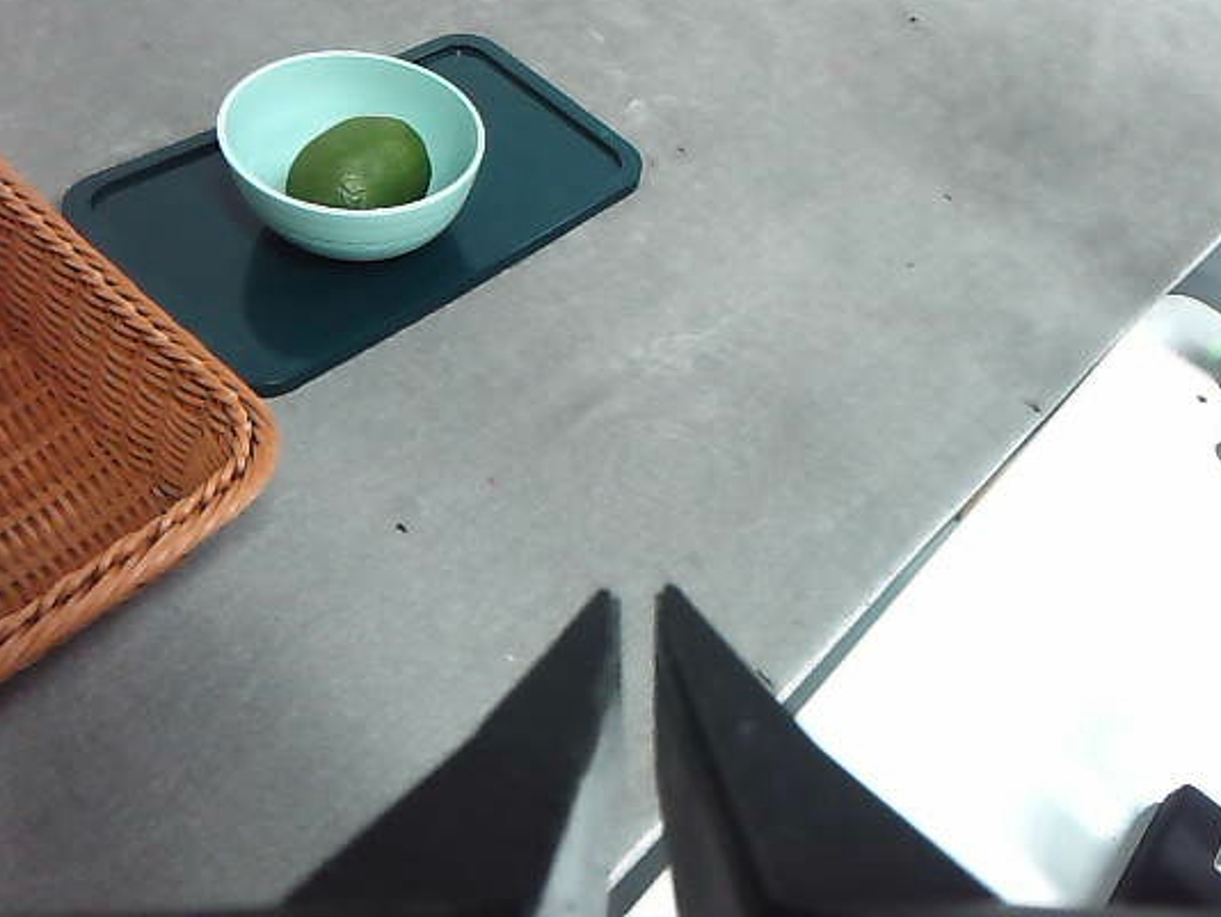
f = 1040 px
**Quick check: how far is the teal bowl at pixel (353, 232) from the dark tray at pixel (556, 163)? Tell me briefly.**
That's roughly 14.9 centimetres.

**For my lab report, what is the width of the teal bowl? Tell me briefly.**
Probably around 11.8 centimetres.

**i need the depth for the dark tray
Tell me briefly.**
Somewhere near 58.1 centimetres.

